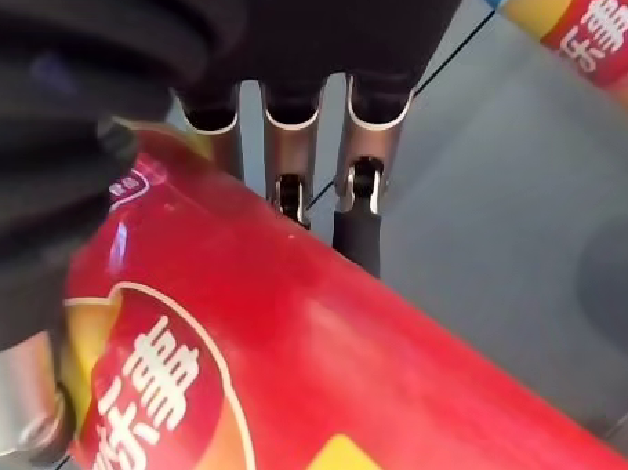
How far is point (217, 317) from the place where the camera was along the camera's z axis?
0.079 m

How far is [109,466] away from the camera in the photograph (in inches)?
3.01

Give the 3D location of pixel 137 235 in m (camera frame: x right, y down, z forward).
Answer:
(-0.038, 0.000, 0.089)

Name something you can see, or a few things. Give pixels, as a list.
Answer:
- red can (358, 433)

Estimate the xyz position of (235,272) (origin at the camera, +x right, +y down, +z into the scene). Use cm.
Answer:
(-1.5, 0.7, 8.4)

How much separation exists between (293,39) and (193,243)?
0.139 feet

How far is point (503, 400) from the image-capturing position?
2.98 inches

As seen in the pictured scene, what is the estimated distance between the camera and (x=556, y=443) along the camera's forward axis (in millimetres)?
72

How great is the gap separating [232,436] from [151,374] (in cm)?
2.0

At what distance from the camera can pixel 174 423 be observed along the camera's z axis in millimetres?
73

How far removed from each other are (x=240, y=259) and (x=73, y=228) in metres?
0.036

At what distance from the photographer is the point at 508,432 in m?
0.072

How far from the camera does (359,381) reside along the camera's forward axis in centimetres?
7.4

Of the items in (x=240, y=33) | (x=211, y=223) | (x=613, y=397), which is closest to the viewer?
(x=240, y=33)

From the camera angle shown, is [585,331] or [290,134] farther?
[585,331]

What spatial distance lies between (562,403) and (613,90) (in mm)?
170

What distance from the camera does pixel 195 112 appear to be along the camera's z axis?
0.368 feet

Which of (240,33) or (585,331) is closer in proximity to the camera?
(240,33)
